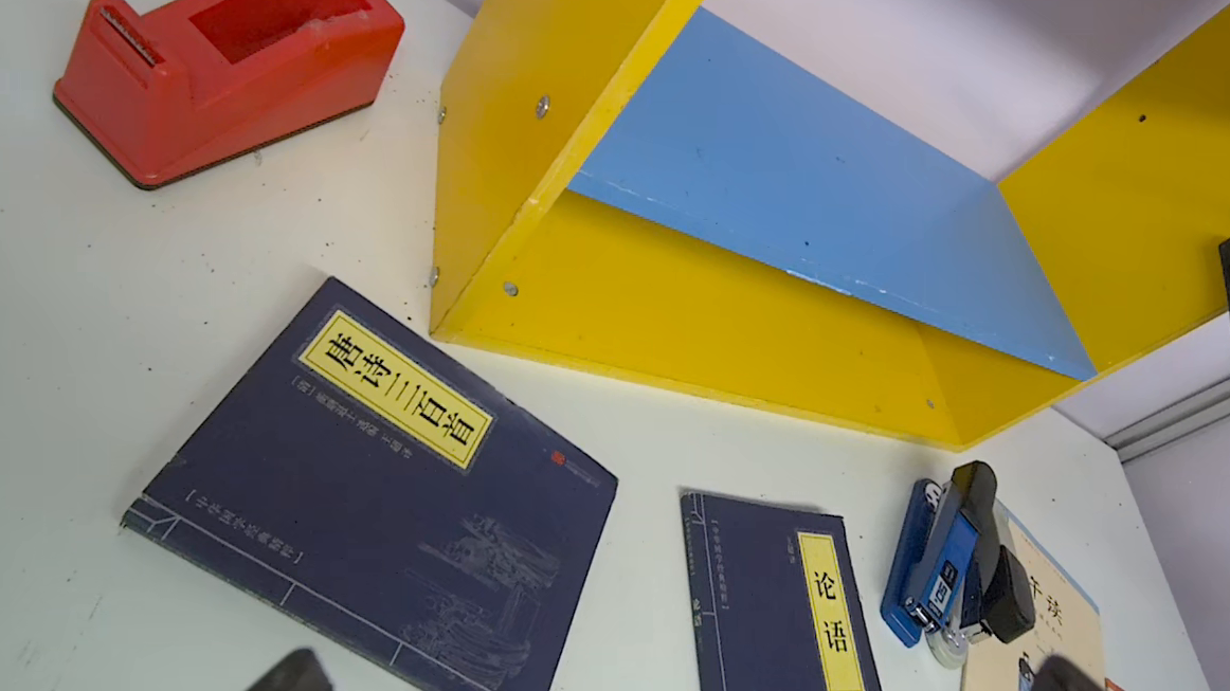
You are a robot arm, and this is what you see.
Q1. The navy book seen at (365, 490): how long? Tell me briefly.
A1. Looks like 19cm.

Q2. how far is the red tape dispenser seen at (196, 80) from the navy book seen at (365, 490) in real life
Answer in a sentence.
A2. It's about 20cm.

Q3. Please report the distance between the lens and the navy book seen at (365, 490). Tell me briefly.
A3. 33cm.

